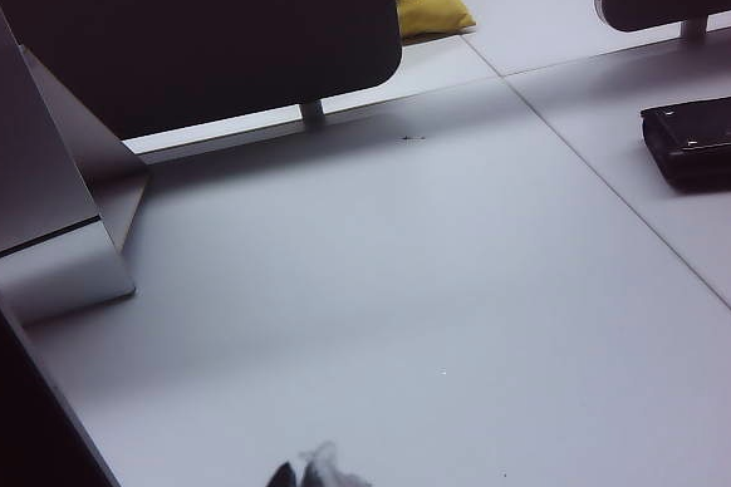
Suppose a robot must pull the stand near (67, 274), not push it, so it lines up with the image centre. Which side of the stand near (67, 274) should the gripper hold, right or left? right
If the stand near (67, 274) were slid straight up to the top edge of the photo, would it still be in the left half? yes
